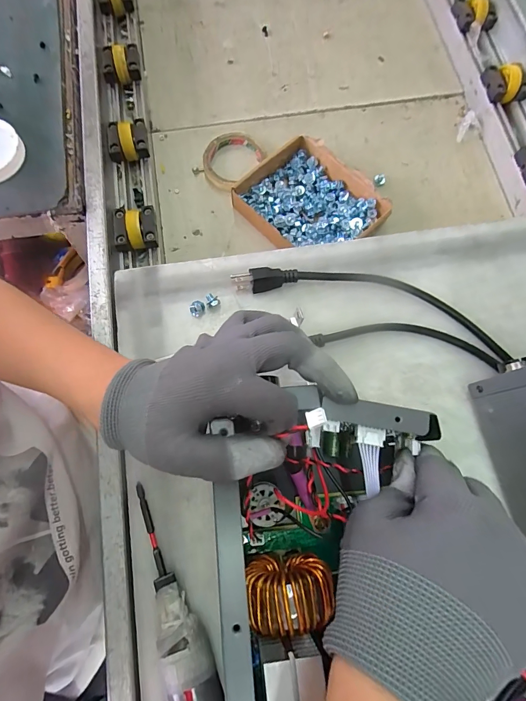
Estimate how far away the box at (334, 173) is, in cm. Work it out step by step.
Opposite edges: (276, 151), (368, 236)
Real size ≈ 17.6 cm
Apparent size = sqrt((368 - 276)^2 + (236 - 151)^2) = 125 px
Focal length ≈ 360 px
Distance = focal length * real size / apparent size = 360 * 17.6 / 125 = 50.7 cm
